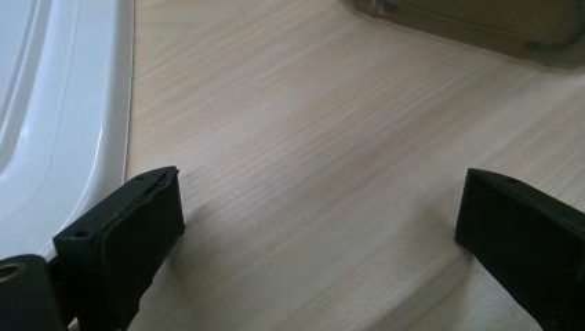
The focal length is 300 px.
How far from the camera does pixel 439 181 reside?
4.23 inches

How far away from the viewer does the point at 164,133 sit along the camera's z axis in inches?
4.57

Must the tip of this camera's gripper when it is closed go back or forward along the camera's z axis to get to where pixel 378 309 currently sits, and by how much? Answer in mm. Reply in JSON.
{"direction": "back", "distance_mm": 24}

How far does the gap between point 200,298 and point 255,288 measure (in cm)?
1.7

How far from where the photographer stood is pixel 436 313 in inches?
3.49

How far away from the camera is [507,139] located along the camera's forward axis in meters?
0.12

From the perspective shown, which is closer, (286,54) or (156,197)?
(156,197)

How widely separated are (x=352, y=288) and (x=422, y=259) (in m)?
0.03

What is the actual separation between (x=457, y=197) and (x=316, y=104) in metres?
0.06

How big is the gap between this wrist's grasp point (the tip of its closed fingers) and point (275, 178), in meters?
0.02

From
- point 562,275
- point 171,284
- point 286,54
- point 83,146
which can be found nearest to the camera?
point 562,275

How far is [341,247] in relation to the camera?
97mm

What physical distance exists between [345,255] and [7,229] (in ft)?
0.37

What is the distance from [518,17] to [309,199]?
13.8cm

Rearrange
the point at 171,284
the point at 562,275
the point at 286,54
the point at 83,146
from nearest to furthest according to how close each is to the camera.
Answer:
the point at 562,275 → the point at 171,284 → the point at 83,146 → the point at 286,54

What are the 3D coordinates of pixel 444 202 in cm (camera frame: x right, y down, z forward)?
(5.3, 1.3, 10.4)

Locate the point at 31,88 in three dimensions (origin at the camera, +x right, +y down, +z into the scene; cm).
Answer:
(-11.1, -3.3, 12.6)

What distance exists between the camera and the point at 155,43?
0.14 meters

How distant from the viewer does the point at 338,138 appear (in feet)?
0.38

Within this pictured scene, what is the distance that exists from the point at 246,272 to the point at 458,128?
0.10m

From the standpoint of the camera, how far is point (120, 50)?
133 millimetres

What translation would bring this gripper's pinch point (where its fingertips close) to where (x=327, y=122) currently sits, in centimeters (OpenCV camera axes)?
(0.4, -2.5, 0.5)

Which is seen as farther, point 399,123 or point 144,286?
point 399,123

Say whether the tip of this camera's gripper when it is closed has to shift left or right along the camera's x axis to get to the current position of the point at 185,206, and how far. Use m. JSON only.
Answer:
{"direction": "left", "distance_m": 0.047}

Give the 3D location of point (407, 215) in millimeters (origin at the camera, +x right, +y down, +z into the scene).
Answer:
(39, 17, 102)

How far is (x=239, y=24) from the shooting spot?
14.3cm

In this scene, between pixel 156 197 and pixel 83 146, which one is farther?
pixel 83 146
